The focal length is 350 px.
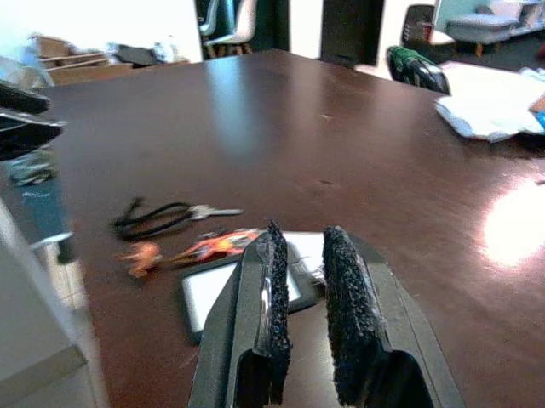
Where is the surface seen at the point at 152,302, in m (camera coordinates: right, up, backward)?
(-0.089, -0.076, -0.255)

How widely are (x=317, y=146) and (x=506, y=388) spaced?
1.167 ft

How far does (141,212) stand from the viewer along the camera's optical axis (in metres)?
0.363

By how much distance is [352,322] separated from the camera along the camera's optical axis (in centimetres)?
7.5

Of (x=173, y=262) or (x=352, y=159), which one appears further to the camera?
(x=352, y=159)

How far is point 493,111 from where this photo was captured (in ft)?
1.601

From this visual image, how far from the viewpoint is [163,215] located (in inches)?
14.09

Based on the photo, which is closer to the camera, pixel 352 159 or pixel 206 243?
pixel 206 243

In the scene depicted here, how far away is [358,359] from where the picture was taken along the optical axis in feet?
0.235

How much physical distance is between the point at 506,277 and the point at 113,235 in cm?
33.6

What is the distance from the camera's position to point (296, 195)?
0.383m

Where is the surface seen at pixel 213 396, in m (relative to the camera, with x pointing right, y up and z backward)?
(-0.011, -0.036, -0.063)

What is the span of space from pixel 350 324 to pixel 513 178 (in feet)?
1.345

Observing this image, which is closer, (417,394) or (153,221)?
(417,394)

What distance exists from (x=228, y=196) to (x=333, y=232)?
0.289m

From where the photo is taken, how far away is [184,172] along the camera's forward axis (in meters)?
0.438

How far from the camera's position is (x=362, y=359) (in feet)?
0.235

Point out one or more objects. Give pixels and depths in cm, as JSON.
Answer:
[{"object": "orange charm", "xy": [214, 246], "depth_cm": 30.1}]
